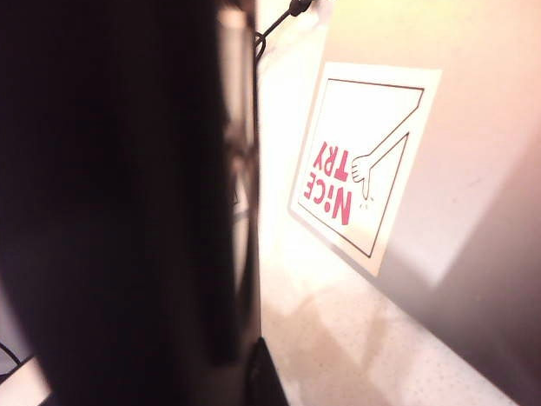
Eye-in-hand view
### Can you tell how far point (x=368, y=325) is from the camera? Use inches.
8.3 inches

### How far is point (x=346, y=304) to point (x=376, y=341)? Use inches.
1.2 inches

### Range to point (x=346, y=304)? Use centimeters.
22.9 centimeters

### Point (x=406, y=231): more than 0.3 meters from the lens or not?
nope

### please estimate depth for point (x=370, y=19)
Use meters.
0.195 meters

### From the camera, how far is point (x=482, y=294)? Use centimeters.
13.0 centimeters

